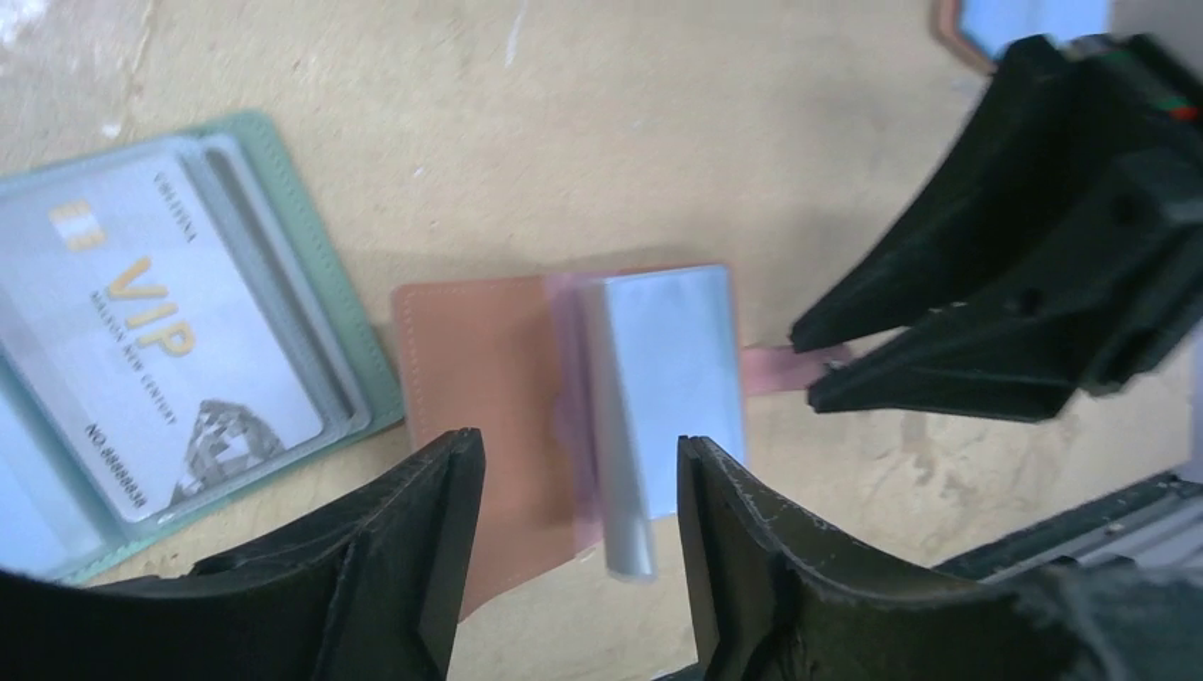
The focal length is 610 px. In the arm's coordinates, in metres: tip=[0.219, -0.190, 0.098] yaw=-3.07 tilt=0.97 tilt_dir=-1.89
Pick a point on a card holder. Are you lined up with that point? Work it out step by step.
Card holder: pixel (206, 176)
Where the gripper would land if it went straight down: (507, 427)
Error right in the image ≈ -0.082 m
Error up in the image ≈ 0.070 m
Image right, in the arm's axes = (cos(yaw), sin(yaw)) = (cos(-3.07), sin(-3.07)) = (-0.997, -0.072)
Image up, in the arm's axes = (-sin(yaw), cos(yaw)) = (0.072, -0.997)
Move = error right × image right + error up × image up = -0.082 × (-0.997, -0.072) + 0.070 × (0.072, -0.997) = (0.087, -0.064) m
Goal = tip + move = (0.219, -0.190) + (0.087, -0.064) = (0.306, -0.254) m
Distance to move = √(0.087² + (-0.064)²) = 0.108 m
Lined up (within 0.02 m)? 0.108 ≥ 0.02, so no
